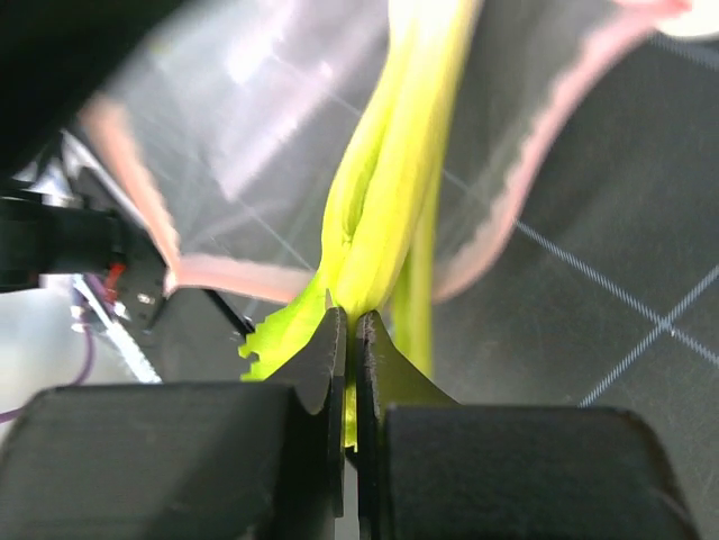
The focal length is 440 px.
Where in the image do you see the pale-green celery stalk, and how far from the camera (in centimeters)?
(388, 180), 15.4 centimeters

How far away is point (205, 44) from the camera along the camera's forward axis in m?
0.374

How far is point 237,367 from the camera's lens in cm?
35.3

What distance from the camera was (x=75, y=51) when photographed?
88 mm

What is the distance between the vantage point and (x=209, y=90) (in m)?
0.372

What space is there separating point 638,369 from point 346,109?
232 mm

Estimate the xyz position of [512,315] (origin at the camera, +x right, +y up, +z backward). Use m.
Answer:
(0.084, -0.026, -0.244)

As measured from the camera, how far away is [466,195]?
0.844 feet

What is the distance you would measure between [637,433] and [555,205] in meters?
0.222

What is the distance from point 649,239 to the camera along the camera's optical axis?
21.0 cm

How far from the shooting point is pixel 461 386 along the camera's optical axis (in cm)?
26.0

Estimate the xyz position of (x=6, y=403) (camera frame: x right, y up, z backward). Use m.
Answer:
(-0.475, -0.179, -0.583)

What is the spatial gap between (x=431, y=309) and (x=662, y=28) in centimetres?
18.2

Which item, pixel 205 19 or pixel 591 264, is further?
pixel 205 19

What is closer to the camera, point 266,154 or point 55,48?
point 55,48

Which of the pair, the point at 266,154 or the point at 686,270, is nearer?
the point at 686,270

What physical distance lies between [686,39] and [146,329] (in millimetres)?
440

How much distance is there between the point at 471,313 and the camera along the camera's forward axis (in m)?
0.257
